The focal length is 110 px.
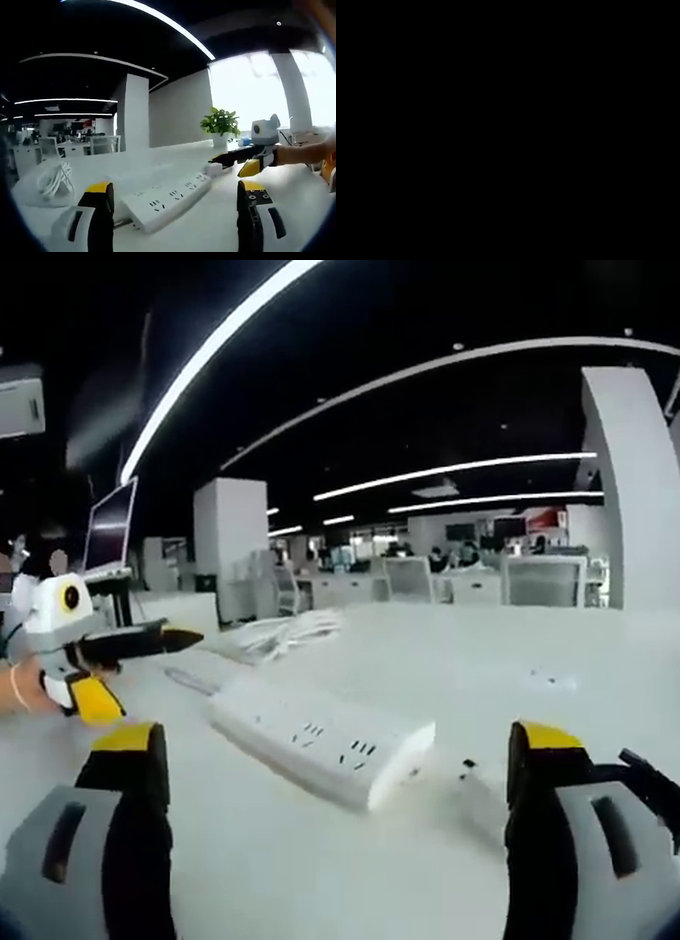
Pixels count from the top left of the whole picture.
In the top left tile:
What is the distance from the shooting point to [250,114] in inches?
72.10

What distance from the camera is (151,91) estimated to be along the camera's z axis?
4.329 metres

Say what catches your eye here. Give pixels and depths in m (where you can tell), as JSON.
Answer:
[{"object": "white desk", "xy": [294, 210]}, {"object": "potted plant", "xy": [220, 126], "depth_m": 0.873}, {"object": "long white power strip", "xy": [168, 199], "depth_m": 0.166}, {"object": "small white block", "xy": [214, 169], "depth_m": 0.314}]

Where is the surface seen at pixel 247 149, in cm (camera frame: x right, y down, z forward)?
(18.8, 4.3, 23.7)

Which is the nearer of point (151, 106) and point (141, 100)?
point (141, 100)

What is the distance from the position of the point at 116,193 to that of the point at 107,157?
1.652 ft

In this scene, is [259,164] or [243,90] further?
[243,90]

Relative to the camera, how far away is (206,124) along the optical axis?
104.9 cm

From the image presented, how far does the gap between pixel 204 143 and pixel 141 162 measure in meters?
0.987

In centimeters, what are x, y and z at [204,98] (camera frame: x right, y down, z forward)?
(78.7, -84.8, 264.5)

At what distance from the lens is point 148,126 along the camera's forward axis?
3.745 m

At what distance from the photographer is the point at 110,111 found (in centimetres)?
496.7

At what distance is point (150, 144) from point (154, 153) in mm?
3702

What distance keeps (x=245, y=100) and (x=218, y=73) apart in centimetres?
97.6

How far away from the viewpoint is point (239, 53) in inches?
68.48

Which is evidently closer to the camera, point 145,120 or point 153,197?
point 153,197

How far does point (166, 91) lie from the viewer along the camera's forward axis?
3.676 m

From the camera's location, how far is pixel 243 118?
196.0cm
